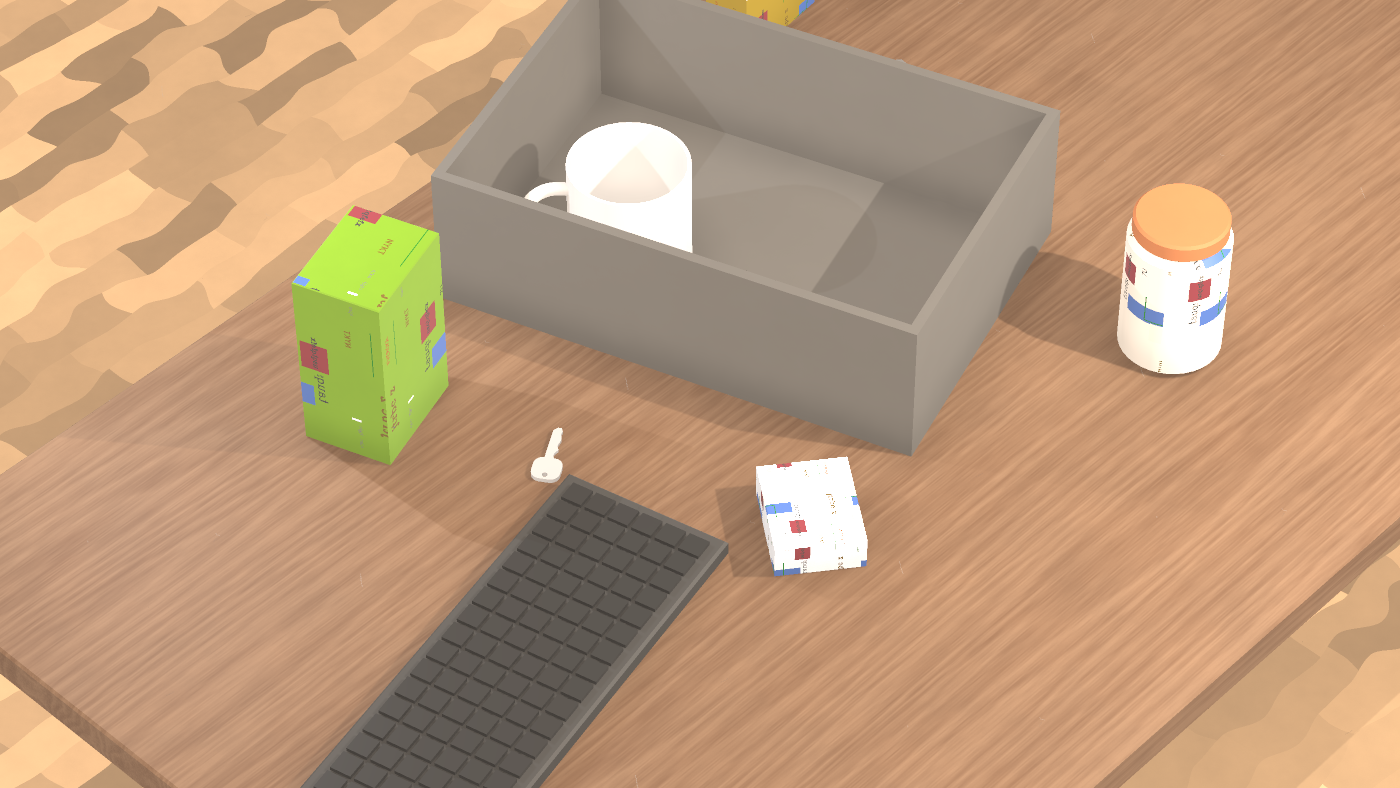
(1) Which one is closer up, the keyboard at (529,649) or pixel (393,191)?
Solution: The keyboard at (529,649) is in front.
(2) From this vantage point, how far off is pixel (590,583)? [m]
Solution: Around 2.90 m.
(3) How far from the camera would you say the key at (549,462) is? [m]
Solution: About 3.00 m from the camera.
